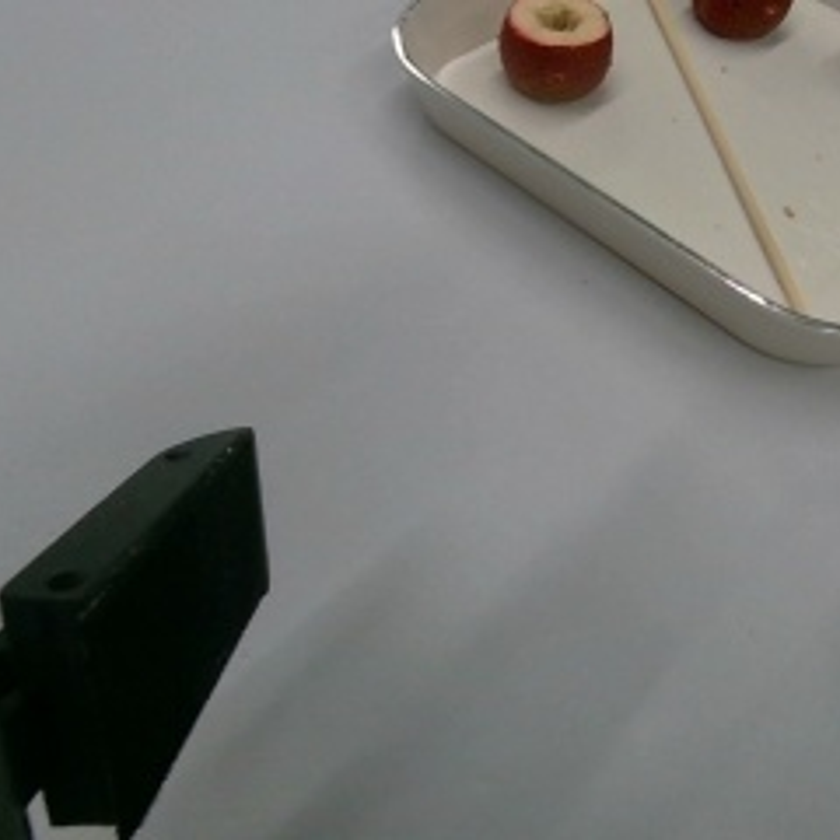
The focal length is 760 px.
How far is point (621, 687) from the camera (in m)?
0.12
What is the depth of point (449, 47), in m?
0.21
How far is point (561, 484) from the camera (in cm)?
14.0
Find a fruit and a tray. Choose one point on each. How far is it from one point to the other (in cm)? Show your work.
Fruit: at (554, 43), depth ≈ 18.4 cm
Tray: at (799, 330), depth ≈ 14.3 cm
Difference in the image plane ≈ 8.6 cm
Depth difference = 18.4 - 14.3 = 4.1 cm
Straight-line distance = √(difference in the image plane² + depth difference²) = √(8.6² + 4.1²) = 9.5 cm
